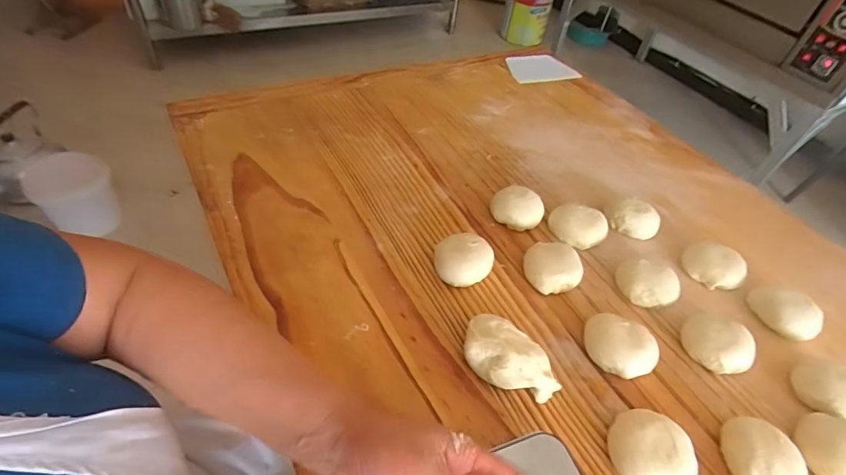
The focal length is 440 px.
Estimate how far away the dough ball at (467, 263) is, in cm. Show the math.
Edge pixels: (433, 259), (494, 259)
Physical size ≈ 7.1 cm
Size in pixels = 494 - 433 = 61 px
Distance from the camera = focal length · physical size / size in pixels = 440 · 7.1 / 61 = 51.2 cm
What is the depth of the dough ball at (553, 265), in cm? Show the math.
Edge pixels: (522, 268), (583, 268)
Physical size ≈ 7.2 cm
Size in pixels = 583 - 522 = 61 px
Distance from the camera = focal length · physical size / size in pixels = 440 · 7.2 / 61 = 51.9 cm
